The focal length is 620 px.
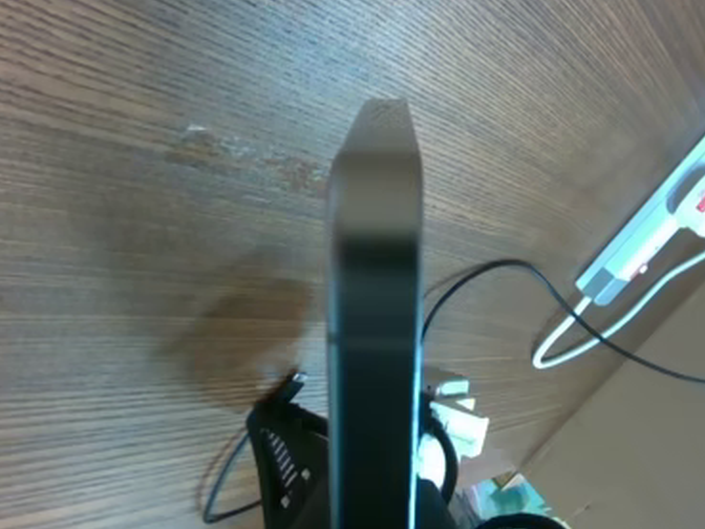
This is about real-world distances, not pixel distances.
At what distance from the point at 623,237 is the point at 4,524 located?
491mm

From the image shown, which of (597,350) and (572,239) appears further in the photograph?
(597,350)

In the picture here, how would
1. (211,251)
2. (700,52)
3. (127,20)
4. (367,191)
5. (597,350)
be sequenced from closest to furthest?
(367,191)
(127,20)
(211,251)
(700,52)
(597,350)

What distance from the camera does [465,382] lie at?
0.322m

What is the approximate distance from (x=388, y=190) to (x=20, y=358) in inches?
9.29

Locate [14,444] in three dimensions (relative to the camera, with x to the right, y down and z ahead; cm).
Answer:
(-15.0, 8.0, 27.7)

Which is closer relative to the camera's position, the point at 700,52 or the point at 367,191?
the point at 367,191

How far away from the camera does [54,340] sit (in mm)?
252

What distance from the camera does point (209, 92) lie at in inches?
8.68

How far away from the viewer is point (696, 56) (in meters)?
0.402

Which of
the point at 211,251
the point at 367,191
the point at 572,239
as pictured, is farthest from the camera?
the point at 572,239

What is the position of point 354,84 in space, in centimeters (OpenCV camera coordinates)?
(0.1, -7.2, 25.4)

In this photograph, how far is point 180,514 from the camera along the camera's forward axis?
0.412 metres

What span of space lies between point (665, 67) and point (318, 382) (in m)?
0.301

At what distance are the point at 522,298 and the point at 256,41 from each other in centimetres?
35.0

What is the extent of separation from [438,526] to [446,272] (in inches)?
13.03

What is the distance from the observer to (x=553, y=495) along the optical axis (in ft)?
3.227

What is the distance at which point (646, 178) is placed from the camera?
48.7cm

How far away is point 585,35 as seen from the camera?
320 mm

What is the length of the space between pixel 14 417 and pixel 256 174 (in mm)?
147

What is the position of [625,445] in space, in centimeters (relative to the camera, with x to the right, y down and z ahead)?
(41.6, 27.6, 91.1)

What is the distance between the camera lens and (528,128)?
1.135 ft

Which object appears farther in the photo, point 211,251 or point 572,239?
point 572,239
